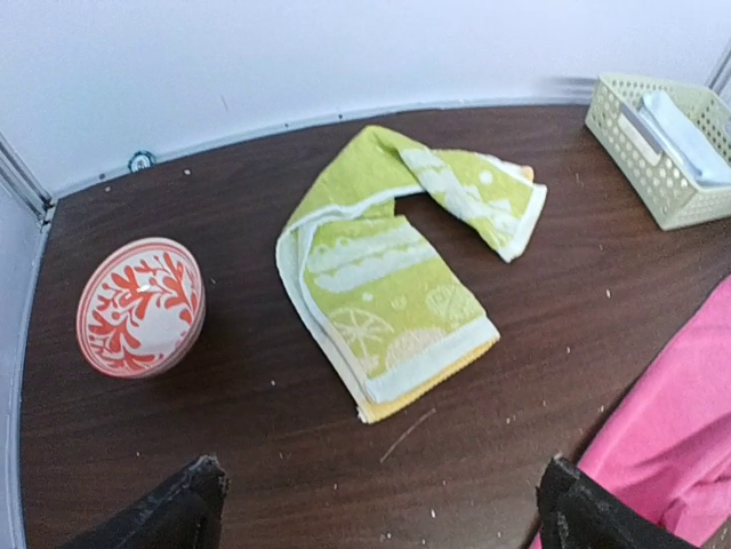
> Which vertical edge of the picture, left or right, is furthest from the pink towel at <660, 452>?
left
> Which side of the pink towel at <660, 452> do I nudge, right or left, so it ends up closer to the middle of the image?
right
